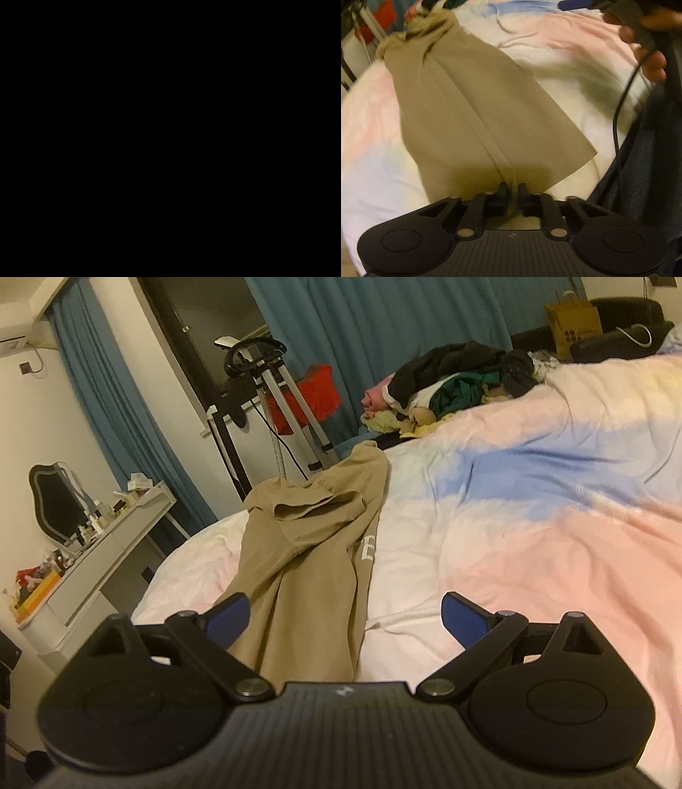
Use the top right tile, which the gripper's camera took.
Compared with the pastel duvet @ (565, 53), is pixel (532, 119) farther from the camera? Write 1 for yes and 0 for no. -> 0
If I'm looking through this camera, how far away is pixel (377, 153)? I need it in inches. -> approx. 8 in
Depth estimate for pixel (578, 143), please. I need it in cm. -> approx. 18 cm
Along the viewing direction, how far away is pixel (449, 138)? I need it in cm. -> approx. 18 cm
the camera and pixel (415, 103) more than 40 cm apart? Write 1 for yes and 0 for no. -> 0
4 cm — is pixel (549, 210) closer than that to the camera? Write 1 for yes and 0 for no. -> 0
